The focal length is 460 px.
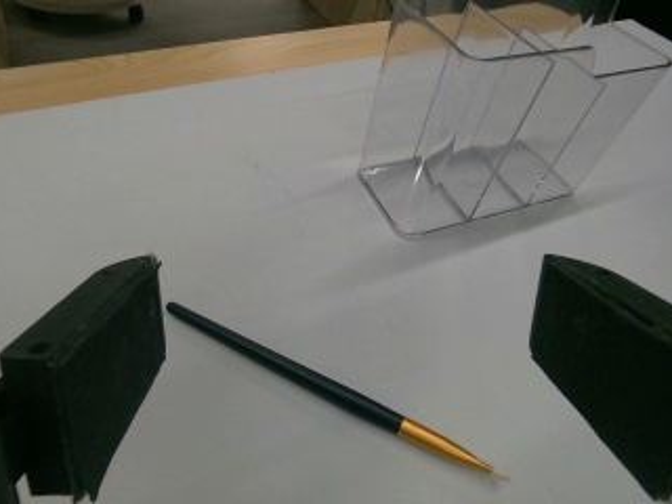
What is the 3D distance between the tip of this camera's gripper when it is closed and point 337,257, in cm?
11.9

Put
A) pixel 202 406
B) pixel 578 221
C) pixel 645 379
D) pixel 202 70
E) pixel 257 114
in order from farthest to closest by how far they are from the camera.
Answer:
pixel 202 70
pixel 257 114
pixel 578 221
pixel 202 406
pixel 645 379

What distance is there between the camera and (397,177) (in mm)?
234

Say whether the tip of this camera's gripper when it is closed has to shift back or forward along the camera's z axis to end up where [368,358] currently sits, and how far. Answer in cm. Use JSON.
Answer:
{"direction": "forward", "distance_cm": 8.5}

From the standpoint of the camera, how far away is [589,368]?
85 millimetres

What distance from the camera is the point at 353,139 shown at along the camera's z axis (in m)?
0.298

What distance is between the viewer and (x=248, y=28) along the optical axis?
1642mm

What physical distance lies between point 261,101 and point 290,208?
0.104m

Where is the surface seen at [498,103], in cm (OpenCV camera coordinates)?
(6.8, -6.2, 19.6)

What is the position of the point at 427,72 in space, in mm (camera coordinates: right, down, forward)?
(38, -75, 193)

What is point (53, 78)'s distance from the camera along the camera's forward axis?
0.329m

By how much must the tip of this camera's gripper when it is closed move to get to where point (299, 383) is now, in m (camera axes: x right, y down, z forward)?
(-0.016, 0.046, 0.072)

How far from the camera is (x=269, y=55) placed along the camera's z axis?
39.2cm

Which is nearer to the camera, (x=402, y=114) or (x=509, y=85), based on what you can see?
(x=509, y=85)

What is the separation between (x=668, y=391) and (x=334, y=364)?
13.8 cm

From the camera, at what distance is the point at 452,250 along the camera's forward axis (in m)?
0.247

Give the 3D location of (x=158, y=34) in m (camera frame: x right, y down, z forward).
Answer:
(-0.620, -0.759, 1.539)

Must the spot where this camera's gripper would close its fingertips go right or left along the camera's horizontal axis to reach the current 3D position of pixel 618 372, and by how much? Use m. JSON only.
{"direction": "right", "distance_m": 0.046}

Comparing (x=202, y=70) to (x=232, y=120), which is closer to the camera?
(x=232, y=120)

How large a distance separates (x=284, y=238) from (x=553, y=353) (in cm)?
16.0

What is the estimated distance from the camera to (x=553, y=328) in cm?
9.5

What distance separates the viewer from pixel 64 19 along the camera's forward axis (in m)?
1.520

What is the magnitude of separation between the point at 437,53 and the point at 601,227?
6.29 inches

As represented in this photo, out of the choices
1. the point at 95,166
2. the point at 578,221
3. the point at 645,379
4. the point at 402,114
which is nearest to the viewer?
the point at 645,379

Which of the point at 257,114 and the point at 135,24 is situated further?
the point at 135,24

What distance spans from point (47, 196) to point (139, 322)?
19.7 centimetres

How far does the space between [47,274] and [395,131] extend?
17.9cm
